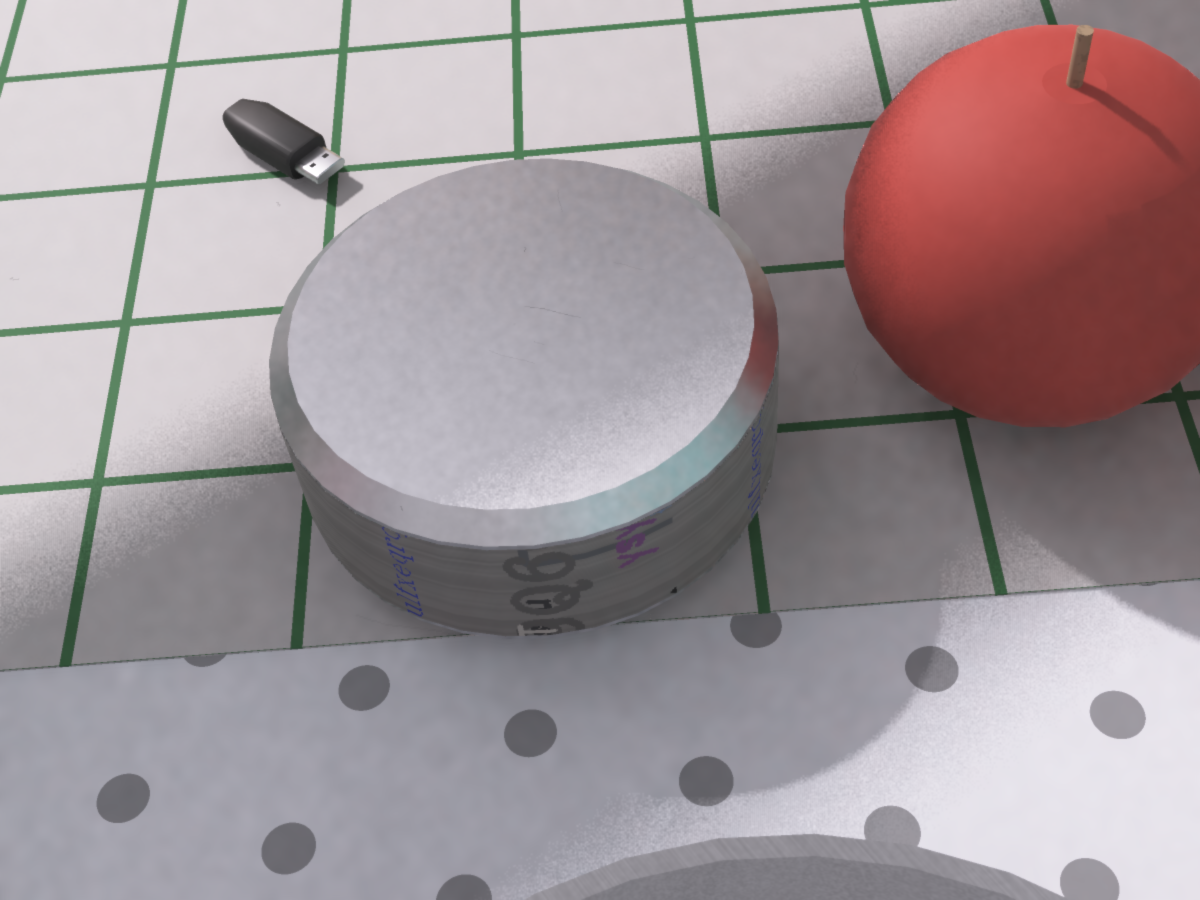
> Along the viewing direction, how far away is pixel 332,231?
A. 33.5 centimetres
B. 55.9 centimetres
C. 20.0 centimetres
A.
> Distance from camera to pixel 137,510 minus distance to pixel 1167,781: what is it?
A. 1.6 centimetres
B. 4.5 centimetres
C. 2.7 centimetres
B.
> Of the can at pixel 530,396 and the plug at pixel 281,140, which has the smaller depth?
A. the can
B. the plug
A.
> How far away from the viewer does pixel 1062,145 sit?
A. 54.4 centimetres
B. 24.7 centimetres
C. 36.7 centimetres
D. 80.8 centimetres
B.
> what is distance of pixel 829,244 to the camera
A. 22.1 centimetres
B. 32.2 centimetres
B.
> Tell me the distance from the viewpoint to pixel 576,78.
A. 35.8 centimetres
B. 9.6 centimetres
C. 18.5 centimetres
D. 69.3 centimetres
A.
